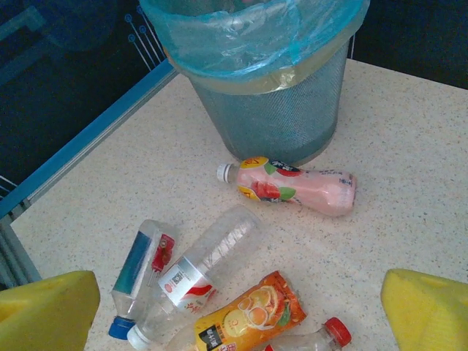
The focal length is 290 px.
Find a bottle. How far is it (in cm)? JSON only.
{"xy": [264, 179], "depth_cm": 41.5}
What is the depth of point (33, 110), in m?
0.608
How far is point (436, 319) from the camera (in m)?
0.070
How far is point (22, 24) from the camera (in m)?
0.529
